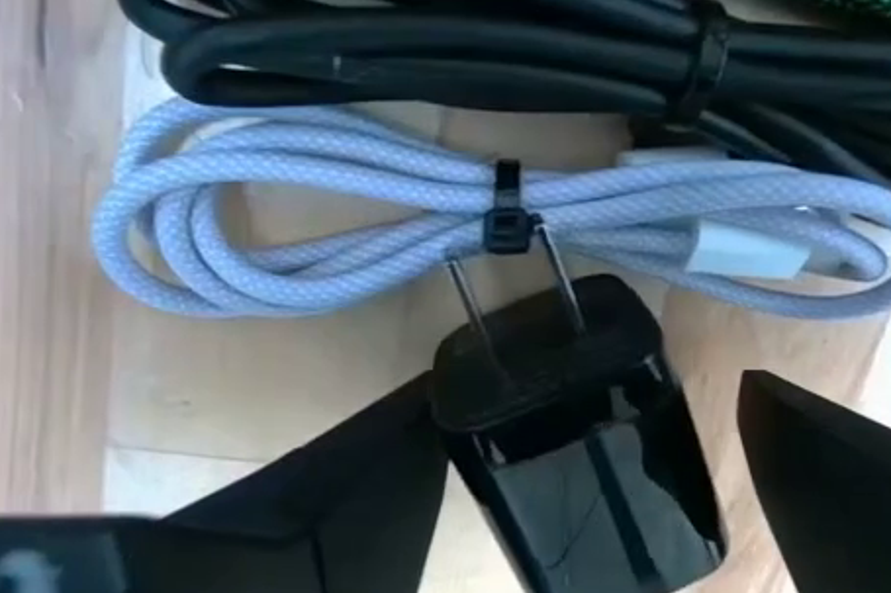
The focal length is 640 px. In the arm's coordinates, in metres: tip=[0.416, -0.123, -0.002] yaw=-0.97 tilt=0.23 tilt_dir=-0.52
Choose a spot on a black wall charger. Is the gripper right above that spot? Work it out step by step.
Black wall charger: at (576, 429)
Going straight down, the gripper lands at: (599, 400)
Gap right in the picture ≈ -0.011 m
Gap up in the picture ≈ 0.007 m, after correcting for the viewing angle (in raw pixels, the point is below the landing spot)
Picture right, in the arm's axes = (cos(yaw), sin(yaw)) = (cos(-0.97), sin(-0.97)) = (0.565, -0.825)
Picture up, in the arm's axes = (-sin(yaw), cos(yaw)) = (0.825, 0.565)
Move = gap right · picture right + gap up · picture up = -0.011 · (0.565, -0.825) + 0.007 · (0.825, 0.565) = (0.000, 0.013) m
Goal = tip + move = (0.416, -0.123) + (0.000, 0.013) = (0.416, -0.110) m
Distance to move = √(0.000² + 0.013²) = 0.013 m
Lined up (within 0.02 m)? 0.013 < 0.02, so yes
